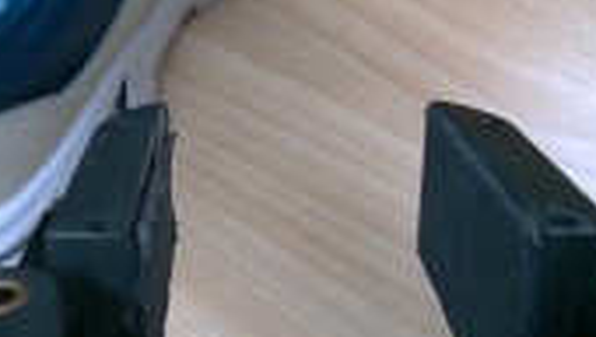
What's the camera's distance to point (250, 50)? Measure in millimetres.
The camera is 232 mm from point (250, 50).

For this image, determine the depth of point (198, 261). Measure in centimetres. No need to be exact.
The camera is 21 cm from point (198, 261).

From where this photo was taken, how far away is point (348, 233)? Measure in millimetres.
213 mm.

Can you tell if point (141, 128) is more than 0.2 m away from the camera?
No

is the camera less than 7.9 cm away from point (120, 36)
No

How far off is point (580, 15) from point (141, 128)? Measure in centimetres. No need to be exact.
Roughly 17 cm.

